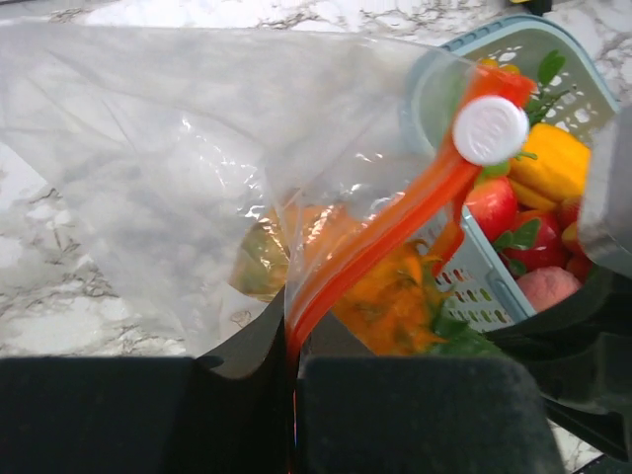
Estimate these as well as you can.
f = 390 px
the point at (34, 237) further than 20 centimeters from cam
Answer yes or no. yes
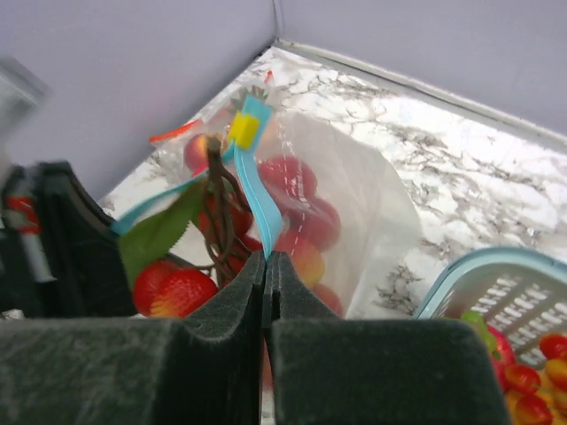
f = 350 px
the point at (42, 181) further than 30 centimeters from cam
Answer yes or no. no
